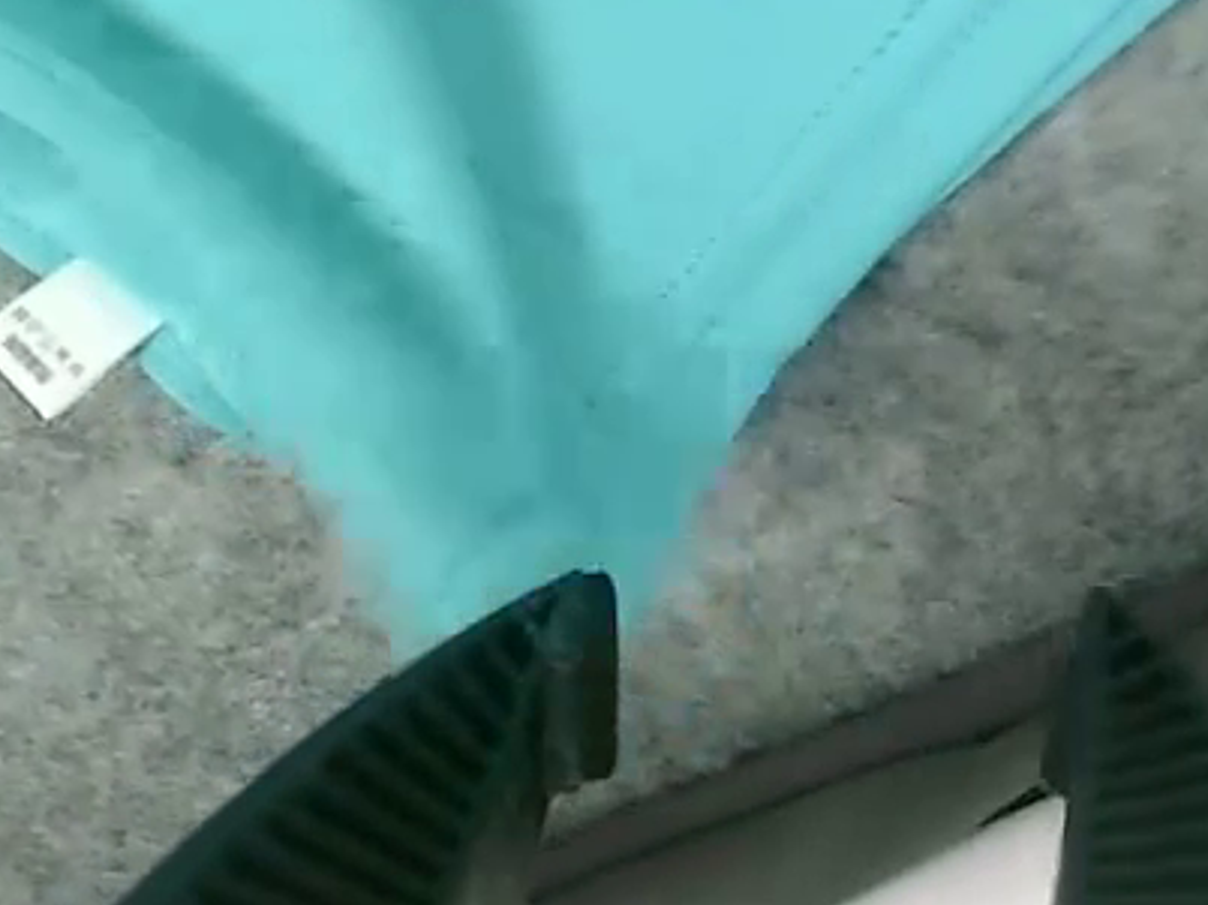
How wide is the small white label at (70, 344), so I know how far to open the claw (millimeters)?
approx. 15 millimeters
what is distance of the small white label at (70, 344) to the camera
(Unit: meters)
approx. 0.183 meters
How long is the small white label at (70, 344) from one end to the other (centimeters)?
approx. 2.1 centimeters
